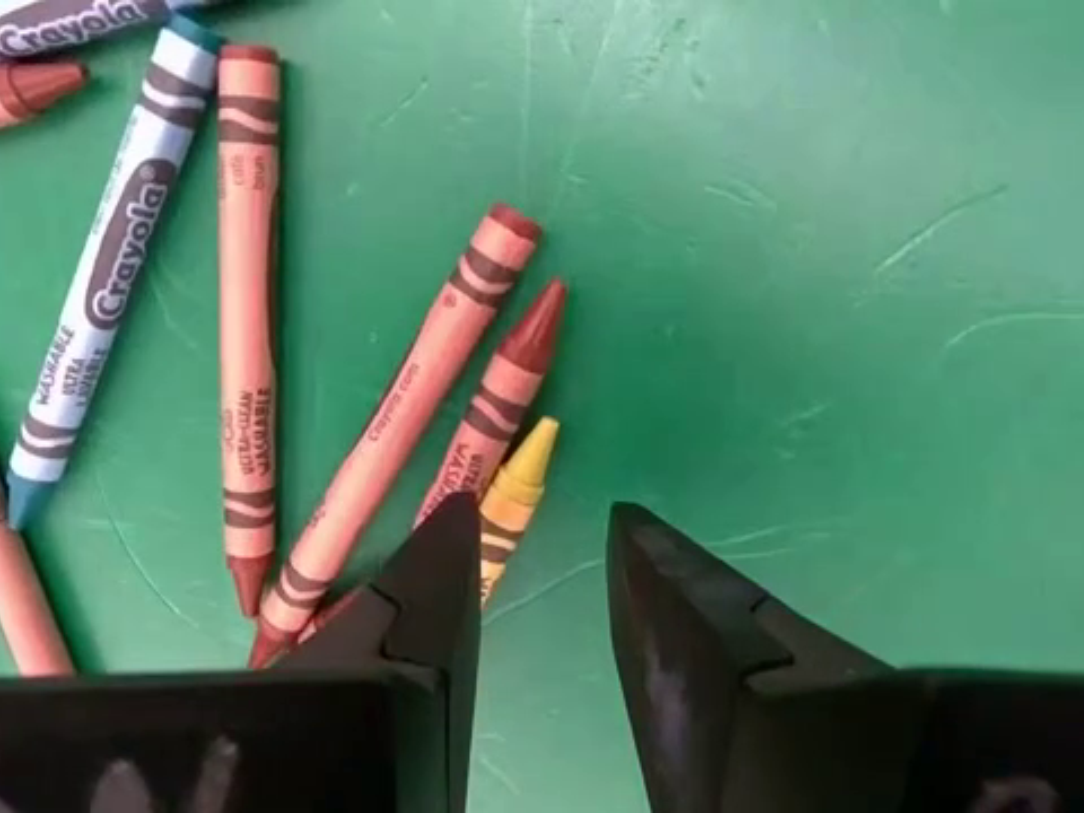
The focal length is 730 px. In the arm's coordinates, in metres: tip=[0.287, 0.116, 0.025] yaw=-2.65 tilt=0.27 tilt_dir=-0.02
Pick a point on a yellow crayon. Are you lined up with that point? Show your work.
Yellow crayon: at (518, 486)
Going straight down, the gripper lands at: (559, 506)
Gap right in the picture ≈ -0.006 m
Gap up in the picture ≈ 0.006 m
Picture right, in the arm's axes = (cos(yaw), sin(yaw)) = (cos(-2.65), sin(-2.65)) = (-0.882, -0.472)
Picture up, in the arm's axes = (-sin(yaw), cos(yaw)) = (0.472, -0.882)
Move = gap right * picture right + gap up * picture up = -0.006 * (-0.882, -0.472) + 0.006 * (0.472, -0.882) = (0.008, -0.002) m
New position = tip + move = (0.287, 0.116) + (0.008, -0.002) = (0.295, 0.114) m
Distance to move = sqrt(0.008^2 + (-0.002)^2) = 0.008 m
Lined up (within 0.02 m)? 0.008 < 0.02, so yes
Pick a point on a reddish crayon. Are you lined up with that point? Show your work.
Reddish crayon: at (522, 357)
Going straight down, the gripper lands at: (559, 506)
Gap right in the picture ≈ -0.006 m
Gap up in the picture ≈ 0.026 m
Picture right, in the arm's axes = (cos(yaw), sin(yaw)) = (cos(-2.65), sin(-2.65)) = (-0.882, -0.472)
Picture up, in the arm's axes = (-sin(yaw), cos(yaw)) = (0.472, -0.882)
Move = gap right * picture right + gap up * picture up = -0.006 * (-0.882, -0.472) + 0.026 * (0.472, -0.882) = (0.018, -0.020) m
New position = tip + move = (0.287, 0.116) + (0.018, -0.020) = (0.305, 0.096) m
Distance to move = sqrt(0.018^2 + (-0.020)^2) = 0.027 m
Lined up (within 0.02 m)? 0.027 >= 0.02, so no
